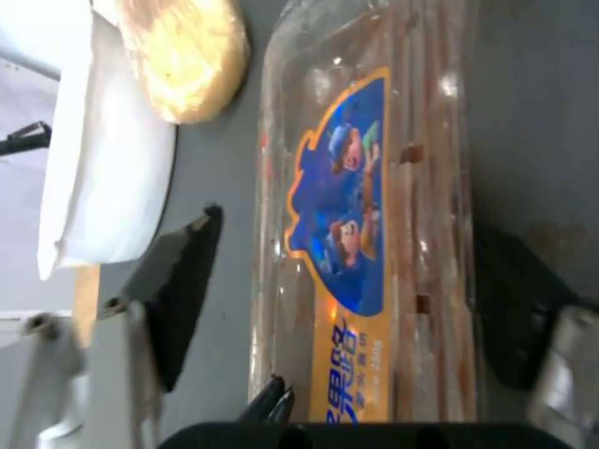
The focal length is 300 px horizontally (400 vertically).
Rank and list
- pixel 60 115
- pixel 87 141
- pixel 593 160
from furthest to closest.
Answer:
1. pixel 60 115
2. pixel 87 141
3. pixel 593 160

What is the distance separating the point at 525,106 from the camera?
0.333ft

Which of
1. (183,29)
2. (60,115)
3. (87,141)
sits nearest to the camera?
(183,29)

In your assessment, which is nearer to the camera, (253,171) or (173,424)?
(253,171)

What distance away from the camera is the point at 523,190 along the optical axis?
0.100m

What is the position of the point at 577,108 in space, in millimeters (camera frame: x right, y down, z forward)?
(86, -27, 92)

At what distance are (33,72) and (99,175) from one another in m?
0.700

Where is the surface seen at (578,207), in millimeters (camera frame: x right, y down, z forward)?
(85, -4, 90)

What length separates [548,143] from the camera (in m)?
0.096

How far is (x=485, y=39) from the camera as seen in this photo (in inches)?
4.41

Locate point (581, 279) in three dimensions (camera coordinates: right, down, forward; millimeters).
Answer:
(84, 12, 88)

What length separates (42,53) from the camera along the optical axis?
2.301ft

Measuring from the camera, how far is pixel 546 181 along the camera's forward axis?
0.315 ft

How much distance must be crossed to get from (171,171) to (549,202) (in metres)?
0.291

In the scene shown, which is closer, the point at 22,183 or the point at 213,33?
the point at 213,33

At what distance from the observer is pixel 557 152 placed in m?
0.095

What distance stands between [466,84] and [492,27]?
0.67 inches

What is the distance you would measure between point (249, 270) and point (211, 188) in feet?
0.237

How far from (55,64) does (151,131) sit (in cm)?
66.6

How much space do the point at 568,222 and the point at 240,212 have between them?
17.1cm

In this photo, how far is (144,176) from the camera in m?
0.295

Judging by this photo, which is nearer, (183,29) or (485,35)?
(485,35)

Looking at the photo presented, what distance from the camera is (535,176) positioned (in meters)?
0.098
